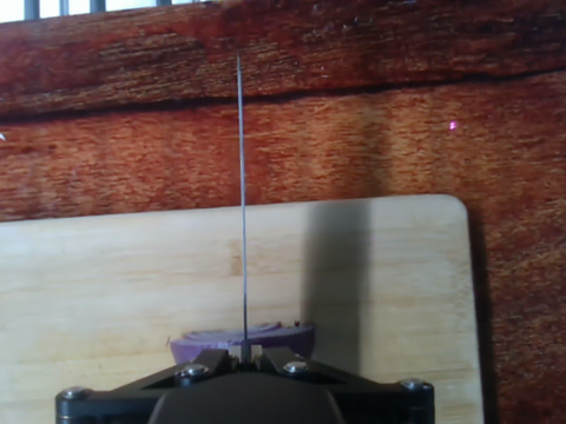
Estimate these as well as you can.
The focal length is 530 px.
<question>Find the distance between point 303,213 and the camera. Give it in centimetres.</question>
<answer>~30.2 centimetres</answer>
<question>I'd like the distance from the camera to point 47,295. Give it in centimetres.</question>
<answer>~29.0 centimetres</answer>
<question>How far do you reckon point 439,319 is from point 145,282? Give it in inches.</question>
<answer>~6.5 inches</answer>
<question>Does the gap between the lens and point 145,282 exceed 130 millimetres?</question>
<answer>yep</answer>
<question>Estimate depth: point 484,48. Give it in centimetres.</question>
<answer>~32.8 centimetres</answer>
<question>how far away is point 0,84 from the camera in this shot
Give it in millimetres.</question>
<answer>~311 millimetres</answer>
